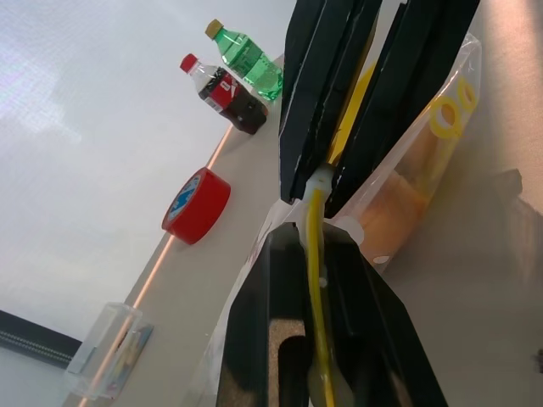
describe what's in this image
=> A wrist-camera view of black gripper jaws at a clear plastic bag, with a red roll of tape, two drink bottles and a clear container on the surface behind.
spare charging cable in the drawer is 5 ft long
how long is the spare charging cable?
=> 5 ft
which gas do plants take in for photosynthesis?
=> Carbon dioxide
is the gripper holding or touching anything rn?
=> Yes, its black jaws seem to be pinching the clear plastic bag with yellow parts.
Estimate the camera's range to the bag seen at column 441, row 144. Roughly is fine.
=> Approximately 158 millimeters.
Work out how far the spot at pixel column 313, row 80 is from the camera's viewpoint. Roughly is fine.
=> Estimated at 69 millimeters.
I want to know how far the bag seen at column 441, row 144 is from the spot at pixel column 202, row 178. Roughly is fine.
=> Somewhere around 355 millimeters.
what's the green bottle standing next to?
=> It's next to a bottle of dark liquid with a red cap.
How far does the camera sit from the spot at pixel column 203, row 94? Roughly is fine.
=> Its depth is about 509 millimeters.
